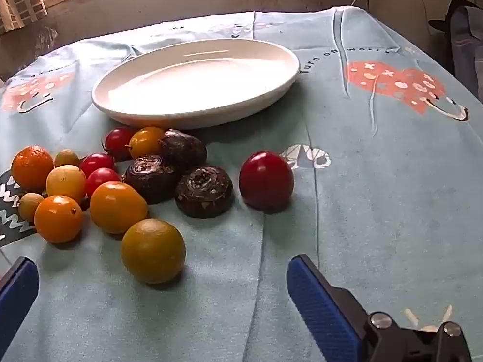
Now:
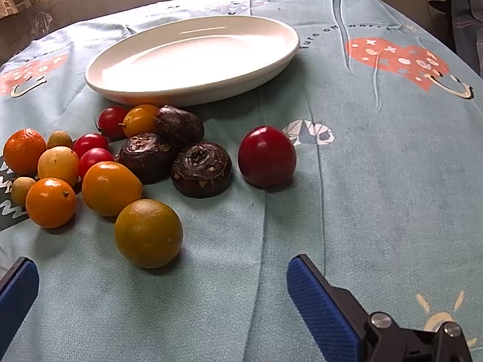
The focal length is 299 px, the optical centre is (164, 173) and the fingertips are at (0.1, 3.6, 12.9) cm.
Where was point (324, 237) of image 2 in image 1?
[318, 256]
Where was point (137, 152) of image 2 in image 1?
[142, 173]
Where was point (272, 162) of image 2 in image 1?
[271, 185]
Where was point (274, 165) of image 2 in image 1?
[273, 188]
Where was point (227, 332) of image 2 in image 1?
[225, 343]
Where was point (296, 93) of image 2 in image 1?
[296, 118]
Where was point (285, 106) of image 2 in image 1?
[284, 130]
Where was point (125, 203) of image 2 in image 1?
[132, 222]
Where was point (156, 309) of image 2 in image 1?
[158, 321]
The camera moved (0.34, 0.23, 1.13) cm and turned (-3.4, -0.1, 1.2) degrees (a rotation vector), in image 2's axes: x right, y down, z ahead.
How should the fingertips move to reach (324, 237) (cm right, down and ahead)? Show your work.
Match in image 1: (318, 256)
Lens distortion: too large to triangulate
Estimated depth ≈ 14.6 cm
Right of the camera ≈ 8.9 cm
Down from the camera ≈ 3.5 cm
Offset = (right, down, depth) - fingertips = (8.9, 3.5, 14.6) - (0.1, 3.6, 12.9) = (8.8, -0.1, 1.7) cm
Between the fingers? no
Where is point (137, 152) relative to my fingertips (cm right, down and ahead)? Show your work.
Match in image 1: (142, 173)
Lens distortion: small
With the camera's turn undone = (142, 173) rotated by (3.4, 0.1, -1.2) degrees = (142, 156)
Shift in x = 142 - 137 = 5 px, too small to triangulate
Estimated depth ≈ 21.8 cm
Right of the camera = (x - centre x) · depth / focal length = (137 - 164) · 21.8 / 299 = -2.0 cm
Down from the camera = (y - centre y) · depth / focal length = (152 - 173) · 21.8 / 299 = -1.5 cm
Offset = (right, down, depth) - fingertips = (-2.0, -1.5, 21.8) - (0.1, 3.6, 12.9) = (-2.1, -5.1, 8.9) cm
Between the fingers? no
